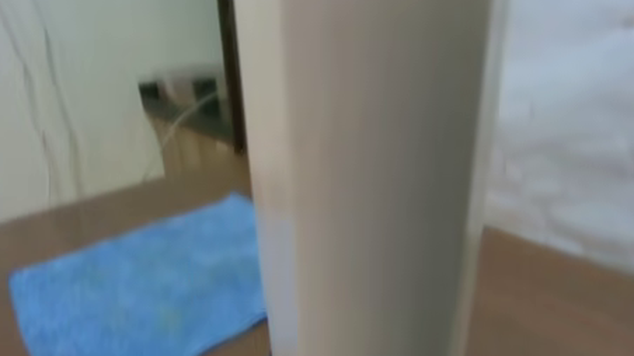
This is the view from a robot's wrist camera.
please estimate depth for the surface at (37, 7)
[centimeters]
143.3 centimeters
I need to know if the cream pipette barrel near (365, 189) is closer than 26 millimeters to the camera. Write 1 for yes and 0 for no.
0
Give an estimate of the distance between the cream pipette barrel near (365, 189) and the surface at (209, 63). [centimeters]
179.6 centimeters
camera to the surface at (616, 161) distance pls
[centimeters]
44.0 centimeters
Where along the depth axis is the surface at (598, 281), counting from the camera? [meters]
0.445 meters
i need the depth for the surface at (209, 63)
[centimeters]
175.5 centimeters
